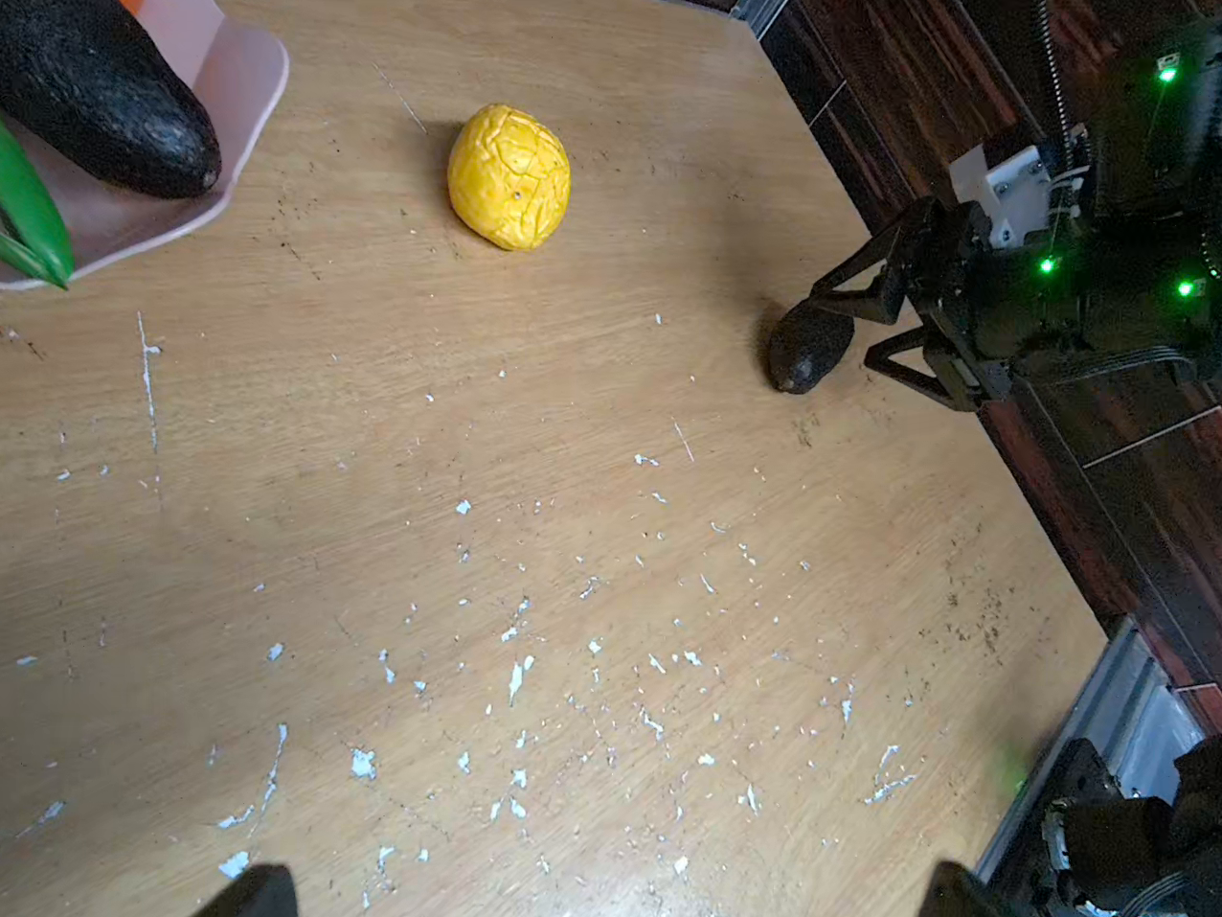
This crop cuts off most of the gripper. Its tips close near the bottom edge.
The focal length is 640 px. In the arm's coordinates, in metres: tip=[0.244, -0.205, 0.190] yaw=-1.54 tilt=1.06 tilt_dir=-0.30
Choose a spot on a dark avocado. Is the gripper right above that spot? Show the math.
Dark avocado: pixel (37, 28)
Spot straight below the gripper: (336, 901)
Error right in the picture ~ -0.143 m
Error up in the picture ~ 0.207 m
Picture right, in the arm's axes = (cos(yaw), sin(yaw)) = (cos(-1.54), sin(-1.54)) = (0.031, -1.000)
Picture up, in the arm's axes = (-sin(yaw), cos(yaw)) = (1.000, 0.031)
Move = error right * picture right + error up * picture up = -0.143 * (0.031, -1.000) + 0.207 * (1.000, 0.031) = (0.203, 0.149) m
Target = tip + move = (0.244, -0.205) + (0.203, 0.149) = (0.447, -0.056) m
Length of the move = sqrt(0.203**2 + 0.149**2) = 0.252 m
Lined up (within 0.02 m)? 0.252 >= 0.02, so no
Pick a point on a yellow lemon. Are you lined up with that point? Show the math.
Yellow lemon: pixel (509, 163)
Spot straight below the gripper: (336, 901)
Error right in the picture ~ 0.017 m
Error up in the picture ~ 0.321 m
Picture right, in the arm's axes = (cos(yaw), sin(yaw)) = (cos(-1.54), sin(-1.54)) = (0.031, -1.000)
Picture up, in the arm's axes = (-sin(yaw), cos(yaw)) = (1.000, 0.031)
Move = error right * picture right + error up * picture up = 0.017 * (0.031, -1.000) + 0.321 * (1.000, 0.031) = (0.322, -0.007) m
Target = tip + move = (0.244, -0.205) + (0.322, -0.007) = (0.566, -0.212) m
Length of the move = sqrt(0.322**2 + (-0.007)**2) = 0.322 m
Lined up (within 0.02 m)? 0.322 >= 0.02, so no
